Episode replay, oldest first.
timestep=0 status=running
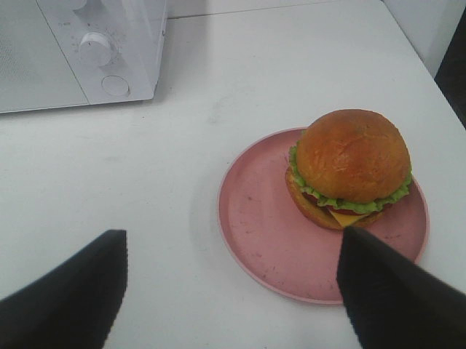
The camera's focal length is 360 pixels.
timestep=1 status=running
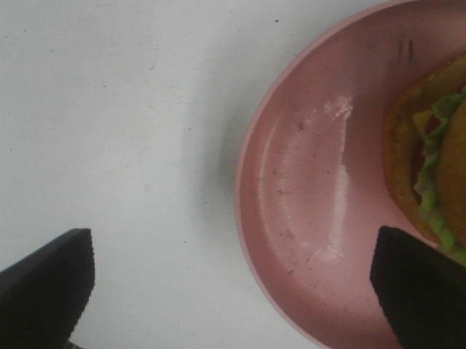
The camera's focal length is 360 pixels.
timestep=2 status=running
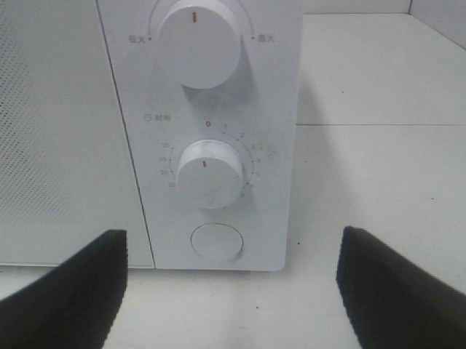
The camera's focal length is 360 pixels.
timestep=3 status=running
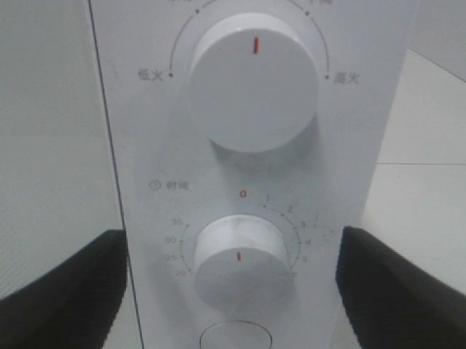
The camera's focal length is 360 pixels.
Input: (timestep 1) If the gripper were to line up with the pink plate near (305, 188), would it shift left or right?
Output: Right
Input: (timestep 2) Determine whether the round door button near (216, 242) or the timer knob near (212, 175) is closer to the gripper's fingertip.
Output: The timer knob
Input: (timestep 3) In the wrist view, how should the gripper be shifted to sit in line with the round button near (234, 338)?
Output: Right: 1 mm, down: 72 mm
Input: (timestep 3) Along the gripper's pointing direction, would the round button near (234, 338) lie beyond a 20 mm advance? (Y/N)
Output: Y
